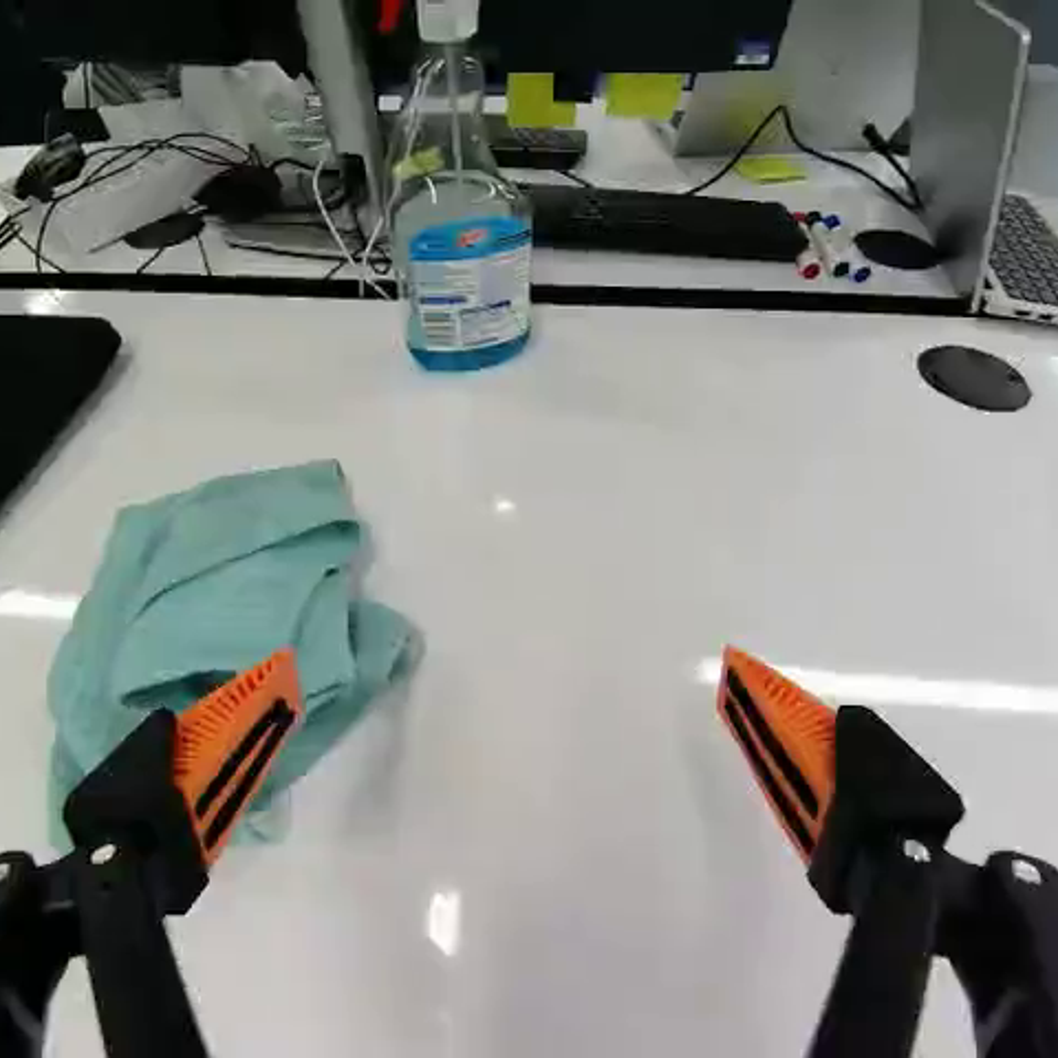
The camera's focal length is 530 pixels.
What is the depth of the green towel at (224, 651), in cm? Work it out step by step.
Actual size ~ 17.1 cm
Edges: (56, 659), (412, 643)
Apparent size = sqrt((412 - 56)**2 + (659 - 643)**2) = 356 px
Distance from the camera = focal length * actual size / apparent size = 530 * 17.1 / 356 = 25.5 cm
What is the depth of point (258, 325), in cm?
48.1
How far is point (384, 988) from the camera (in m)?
0.207
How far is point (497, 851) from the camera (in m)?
0.236
